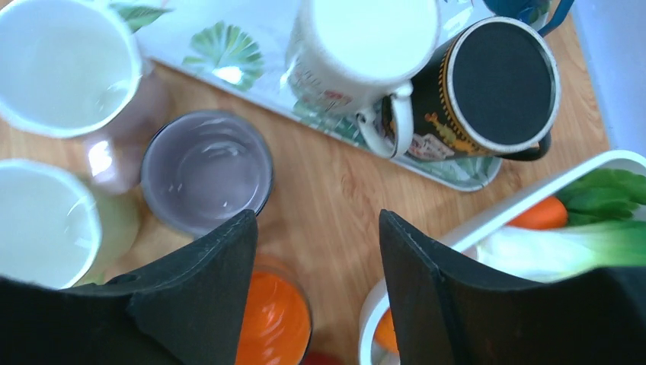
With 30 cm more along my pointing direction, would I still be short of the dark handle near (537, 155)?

No.

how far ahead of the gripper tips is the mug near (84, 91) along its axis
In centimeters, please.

11.9 cm.

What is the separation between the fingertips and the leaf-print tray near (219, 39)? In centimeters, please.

23.8 cm.

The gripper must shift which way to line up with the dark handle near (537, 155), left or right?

Right.

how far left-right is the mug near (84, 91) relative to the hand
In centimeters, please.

16.7 cm left.

